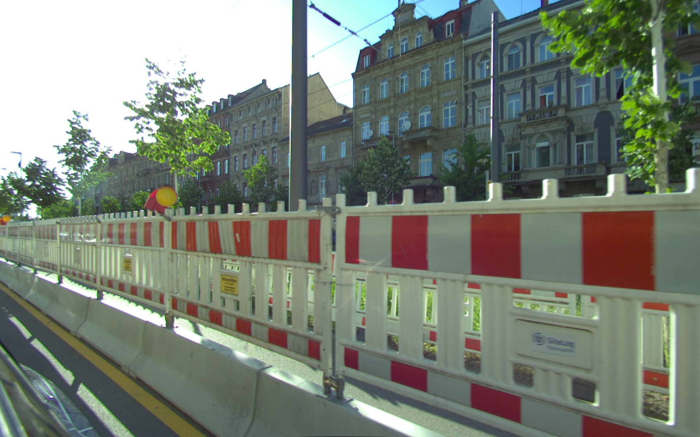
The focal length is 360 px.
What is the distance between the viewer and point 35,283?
7269 mm

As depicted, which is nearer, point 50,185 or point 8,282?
point 8,282

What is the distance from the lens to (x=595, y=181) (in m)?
23.7

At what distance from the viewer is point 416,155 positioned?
32.9 m

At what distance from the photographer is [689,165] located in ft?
32.6

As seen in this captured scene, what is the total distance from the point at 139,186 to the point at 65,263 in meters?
82.9

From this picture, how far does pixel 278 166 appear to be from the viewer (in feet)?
152

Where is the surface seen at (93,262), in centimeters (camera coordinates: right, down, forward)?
(-344, 61, 499)

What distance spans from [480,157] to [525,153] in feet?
12.8

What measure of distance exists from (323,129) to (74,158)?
1787 centimetres

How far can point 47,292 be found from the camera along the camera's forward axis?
6554 millimetres

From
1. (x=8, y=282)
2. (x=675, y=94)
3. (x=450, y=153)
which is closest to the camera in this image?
(x=675, y=94)

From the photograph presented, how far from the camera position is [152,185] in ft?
241

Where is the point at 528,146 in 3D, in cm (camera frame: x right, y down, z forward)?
(1292, -485, 2557)

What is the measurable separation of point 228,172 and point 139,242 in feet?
172

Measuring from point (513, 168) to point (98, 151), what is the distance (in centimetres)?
3149

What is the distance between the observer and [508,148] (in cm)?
2810

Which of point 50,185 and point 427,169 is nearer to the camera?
point 50,185

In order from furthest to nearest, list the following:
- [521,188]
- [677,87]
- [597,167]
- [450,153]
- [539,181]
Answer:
[450,153], [521,188], [539,181], [597,167], [677,87]

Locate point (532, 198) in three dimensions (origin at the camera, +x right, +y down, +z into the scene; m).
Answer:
(13.51, -1.31, 26.17)

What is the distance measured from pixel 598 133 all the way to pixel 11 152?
3793cm

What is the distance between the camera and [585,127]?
24.2 m
